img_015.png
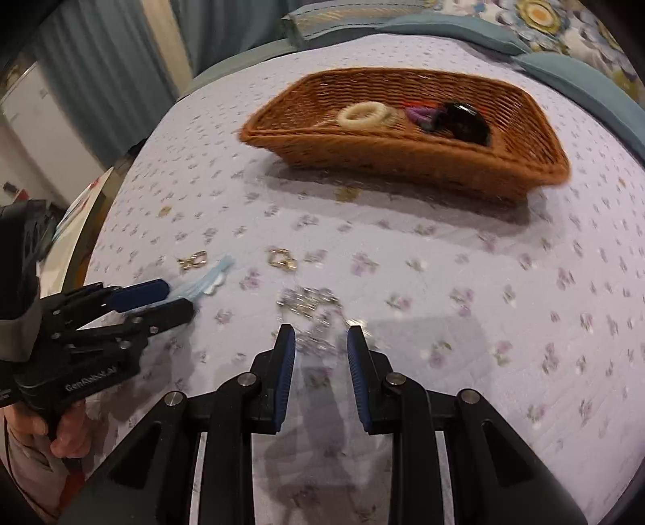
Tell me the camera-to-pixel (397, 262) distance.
about 6.3 in
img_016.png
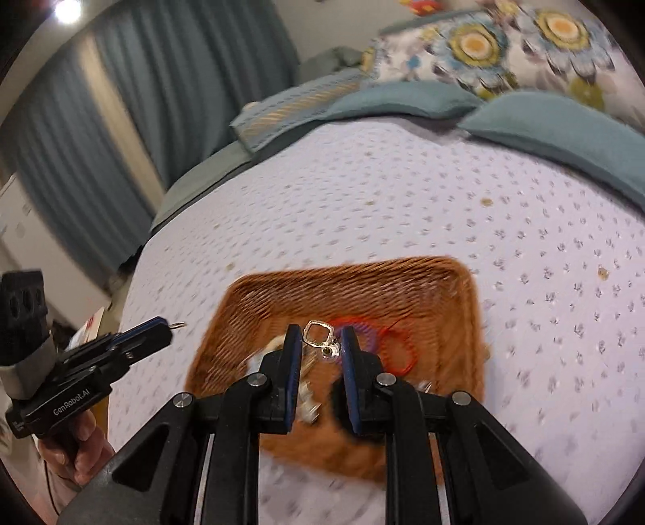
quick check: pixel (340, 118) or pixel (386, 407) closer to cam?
pixel (386, 407)
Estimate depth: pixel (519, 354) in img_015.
about 4.1 in
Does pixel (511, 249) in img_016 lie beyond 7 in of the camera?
yep
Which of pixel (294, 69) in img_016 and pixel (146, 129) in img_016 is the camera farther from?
pixel (294, 69) in img_016
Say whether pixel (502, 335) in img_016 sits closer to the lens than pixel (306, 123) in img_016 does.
yep
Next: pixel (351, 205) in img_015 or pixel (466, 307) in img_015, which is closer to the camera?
pixel (466, 307) in img_015
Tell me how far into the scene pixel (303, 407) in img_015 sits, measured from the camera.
about 4.8 in
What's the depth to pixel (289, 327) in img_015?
about 4.6 in
